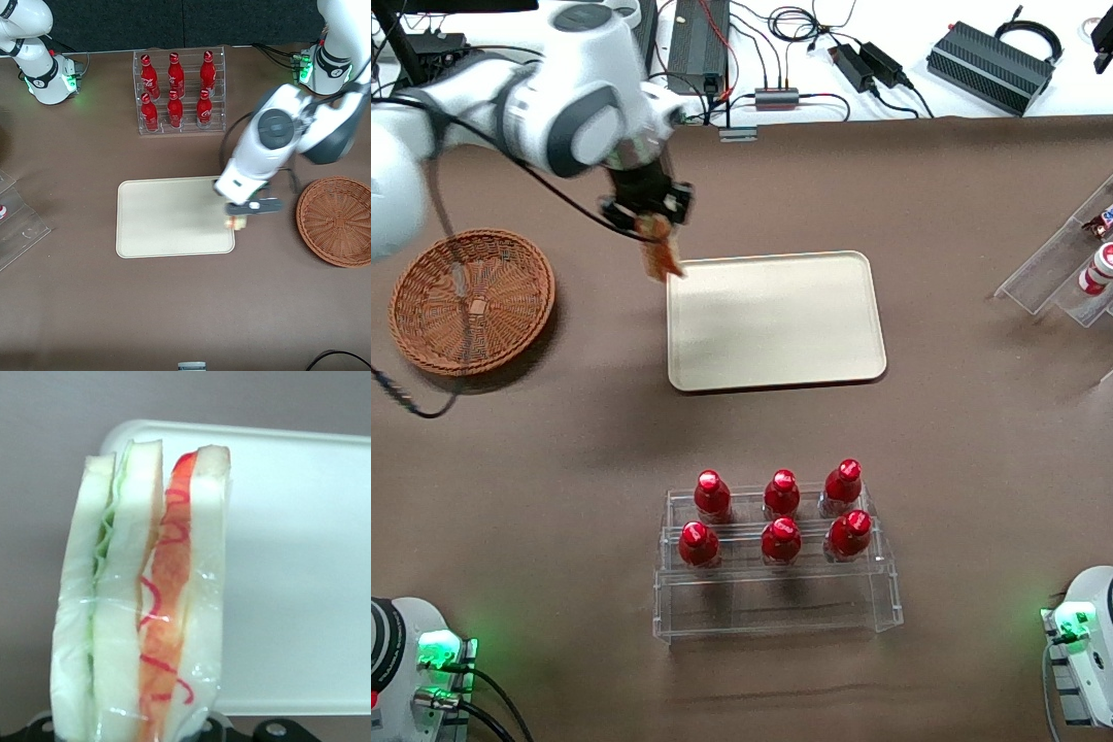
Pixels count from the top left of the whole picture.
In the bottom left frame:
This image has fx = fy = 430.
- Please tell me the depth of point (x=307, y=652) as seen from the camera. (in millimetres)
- approx. 420 millimeters
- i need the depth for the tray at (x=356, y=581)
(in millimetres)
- approx. 409 millimeters
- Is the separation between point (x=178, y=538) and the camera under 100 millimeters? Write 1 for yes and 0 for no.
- 0
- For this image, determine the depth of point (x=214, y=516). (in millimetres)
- approx. 132 millimeters
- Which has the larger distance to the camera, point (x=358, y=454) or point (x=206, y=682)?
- point (x=358, y=454)
